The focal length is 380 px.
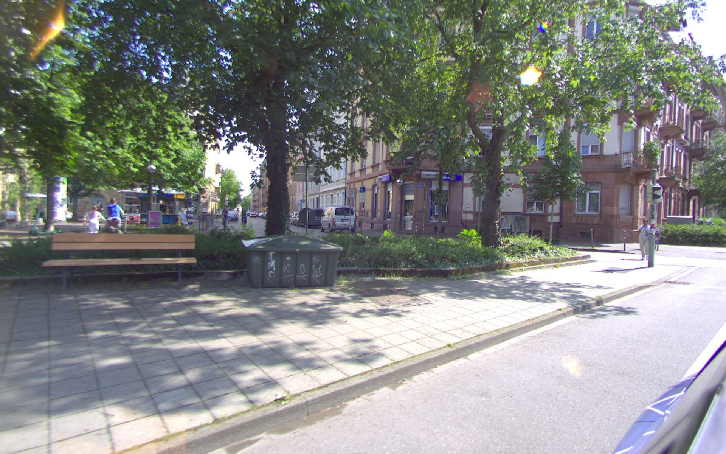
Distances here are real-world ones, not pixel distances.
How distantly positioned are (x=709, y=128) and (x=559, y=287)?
47.7 metres

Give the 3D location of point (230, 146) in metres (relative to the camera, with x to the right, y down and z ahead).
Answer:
(-3.41, -1.97, 10.04)

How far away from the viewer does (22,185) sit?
25030 mm

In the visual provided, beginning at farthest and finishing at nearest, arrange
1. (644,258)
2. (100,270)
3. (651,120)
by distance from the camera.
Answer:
(651,120) → (644,258) → (100,270)

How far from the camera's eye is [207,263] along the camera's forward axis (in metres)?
7.34

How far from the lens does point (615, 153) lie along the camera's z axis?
24003mm

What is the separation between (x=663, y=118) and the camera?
1099 inches

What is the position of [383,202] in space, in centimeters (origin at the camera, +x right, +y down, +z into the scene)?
(203, -151, 2980)

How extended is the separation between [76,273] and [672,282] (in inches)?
545

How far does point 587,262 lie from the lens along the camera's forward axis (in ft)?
42.7

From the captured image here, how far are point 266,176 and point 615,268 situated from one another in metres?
11.3

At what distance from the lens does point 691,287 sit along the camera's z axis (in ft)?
30.9

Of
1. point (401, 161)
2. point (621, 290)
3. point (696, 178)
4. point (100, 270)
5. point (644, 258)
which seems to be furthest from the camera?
point (696, 178)

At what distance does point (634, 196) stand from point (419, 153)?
48.0 feet

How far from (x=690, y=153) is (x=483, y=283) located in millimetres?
39446

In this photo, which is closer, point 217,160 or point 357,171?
point 357,171

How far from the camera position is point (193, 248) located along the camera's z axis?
6.70m

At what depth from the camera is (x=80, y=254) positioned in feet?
21.5

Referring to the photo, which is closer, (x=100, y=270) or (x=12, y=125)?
(x=100, y=270)

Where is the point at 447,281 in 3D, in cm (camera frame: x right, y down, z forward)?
(188, 119, 796)

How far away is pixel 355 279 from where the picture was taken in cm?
766

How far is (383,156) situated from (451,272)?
22354 mm

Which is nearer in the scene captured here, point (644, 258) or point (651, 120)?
point (644, 258)
